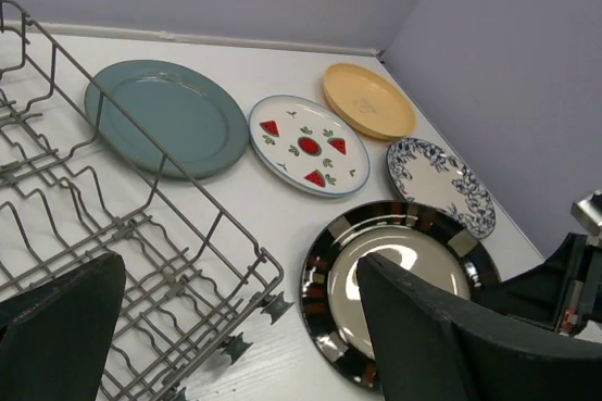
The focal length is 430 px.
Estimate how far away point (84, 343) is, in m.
0.11
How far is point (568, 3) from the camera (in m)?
0.70
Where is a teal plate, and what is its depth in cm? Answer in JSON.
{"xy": [180, 107], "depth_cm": 59.8}
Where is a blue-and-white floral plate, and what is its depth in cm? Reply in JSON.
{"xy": [426, 174], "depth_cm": 74.0}
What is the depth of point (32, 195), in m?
0.44
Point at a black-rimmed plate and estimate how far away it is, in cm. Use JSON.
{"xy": [412, 234], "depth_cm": 50.8}
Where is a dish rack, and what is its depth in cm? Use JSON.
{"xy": [19, 192], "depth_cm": 43.4}
